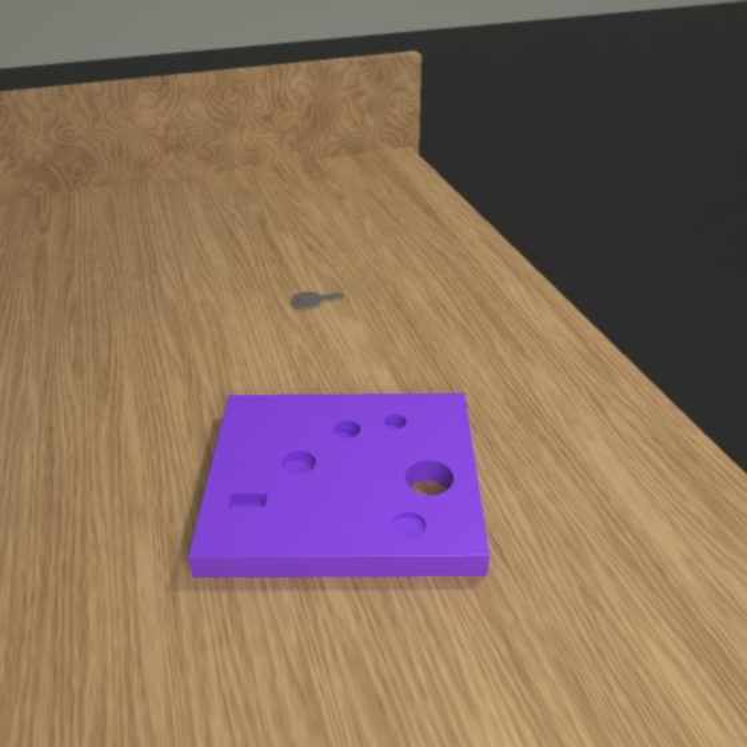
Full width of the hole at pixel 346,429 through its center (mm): 18
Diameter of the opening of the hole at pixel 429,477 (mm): 30
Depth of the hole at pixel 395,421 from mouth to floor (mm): 7
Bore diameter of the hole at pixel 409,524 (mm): 19
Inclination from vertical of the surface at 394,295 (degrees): 90
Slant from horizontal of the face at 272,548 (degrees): 1
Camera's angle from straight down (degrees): 53
